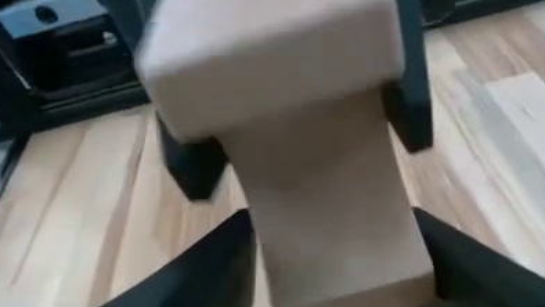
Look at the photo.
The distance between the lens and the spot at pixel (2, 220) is 40.2 centimetres.
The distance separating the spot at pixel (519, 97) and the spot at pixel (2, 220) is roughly 45.7 centimetres.
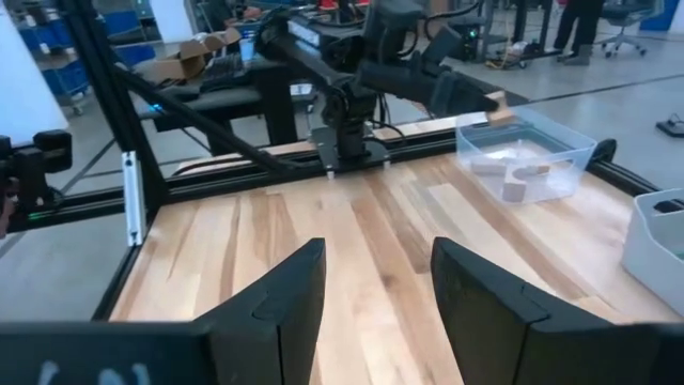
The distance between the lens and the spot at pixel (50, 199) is 60.3 centimetres.
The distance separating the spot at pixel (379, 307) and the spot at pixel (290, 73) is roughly 77.4 centimetres.
